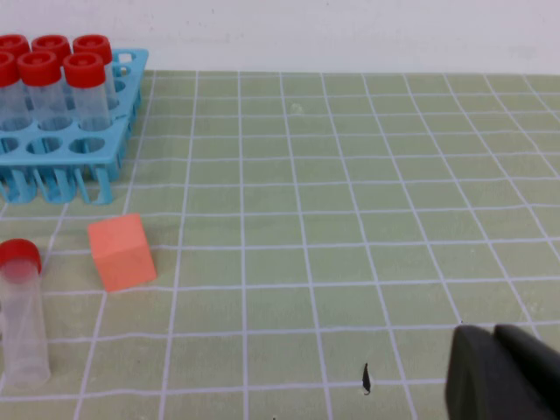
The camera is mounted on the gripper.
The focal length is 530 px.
Q1. how long is the cube actually, not in the image
Reply in plain English.
A1. Tip to tip, the cube measures about 4.7 centimeters.

Q2. Check whether the cube measures more than 2.3 centimeters from side to side. Answer yes or no.
A2. yes

